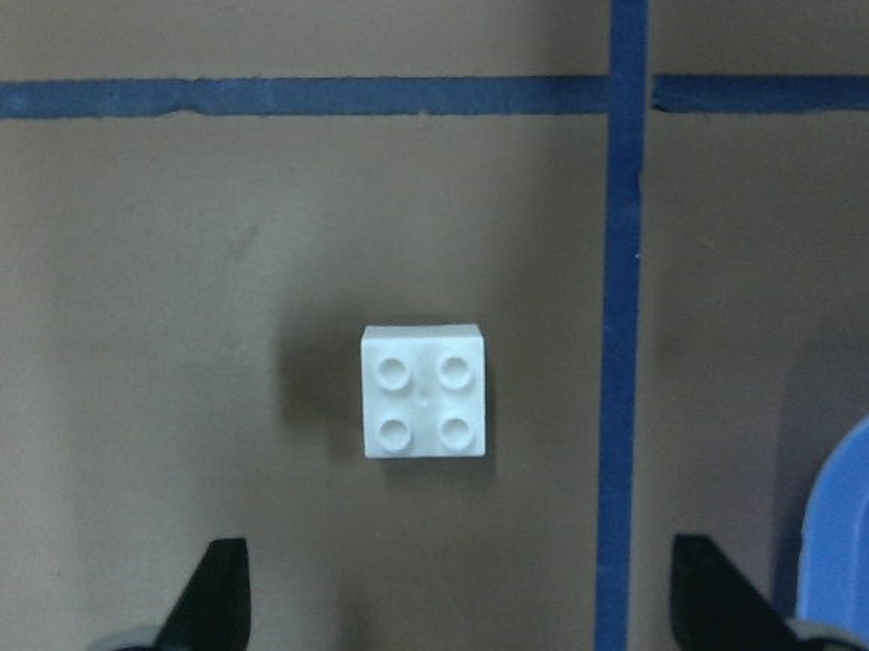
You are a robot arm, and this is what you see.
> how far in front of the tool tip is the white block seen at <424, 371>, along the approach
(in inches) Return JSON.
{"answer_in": 0.8}
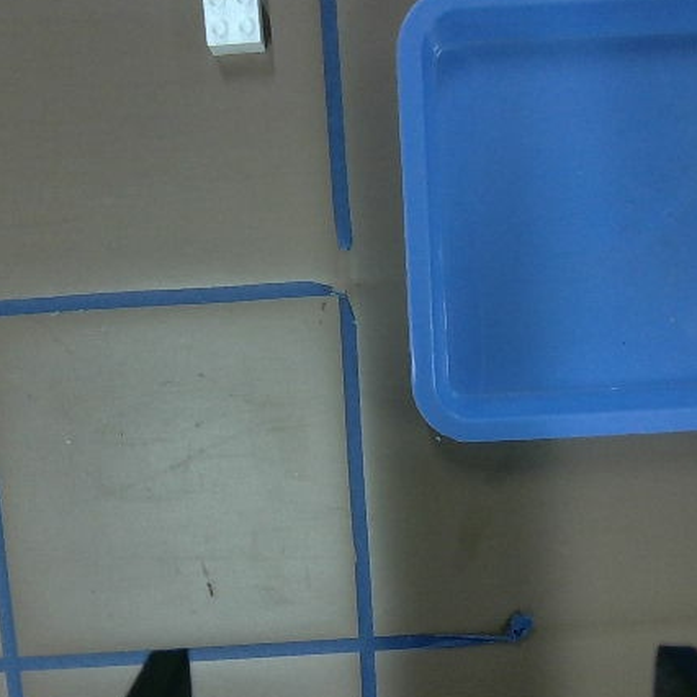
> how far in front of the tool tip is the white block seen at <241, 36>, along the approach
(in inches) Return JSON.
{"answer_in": 12.4}
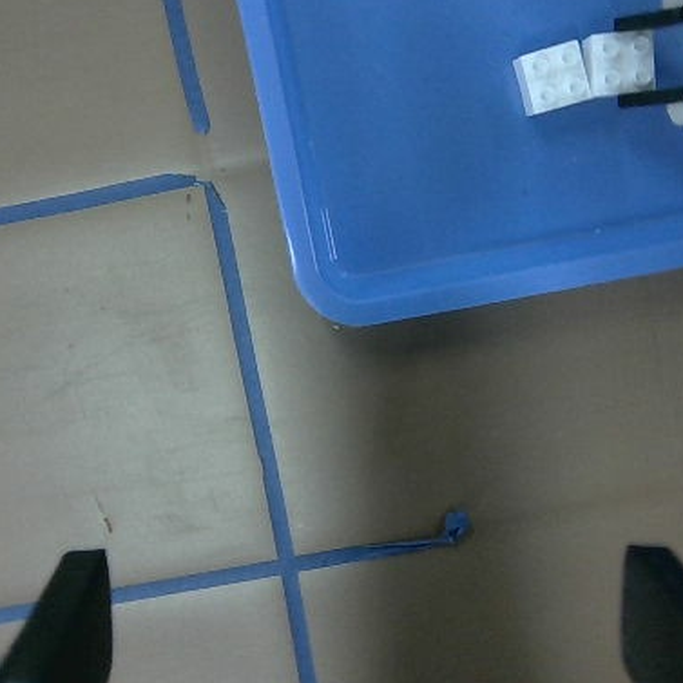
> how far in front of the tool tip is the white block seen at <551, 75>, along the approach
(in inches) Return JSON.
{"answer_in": 12.1}
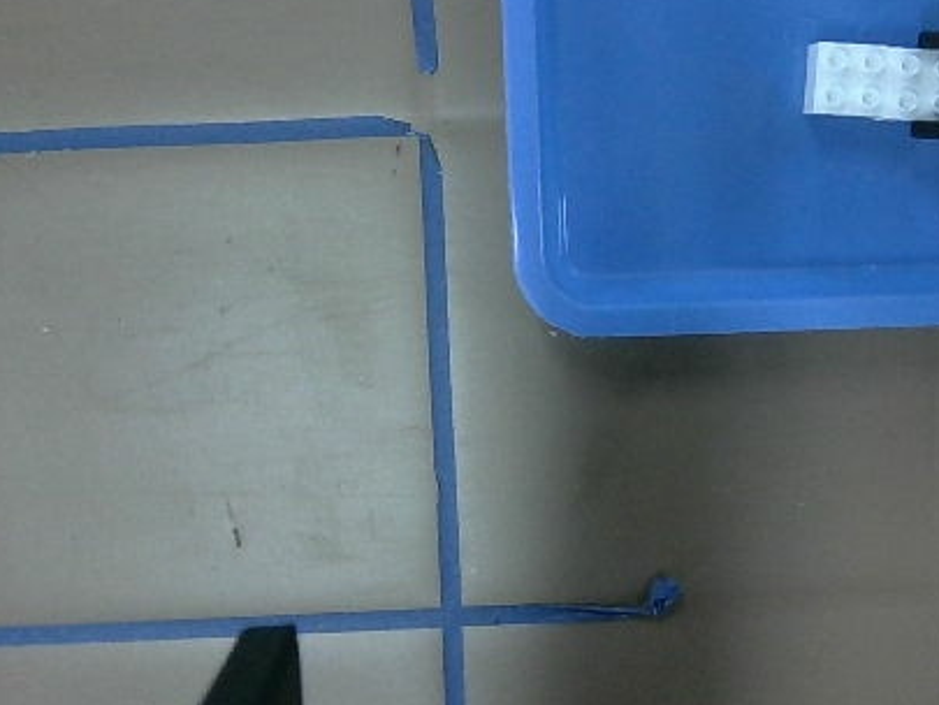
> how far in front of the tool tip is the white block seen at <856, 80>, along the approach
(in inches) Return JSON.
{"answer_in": 13.2}
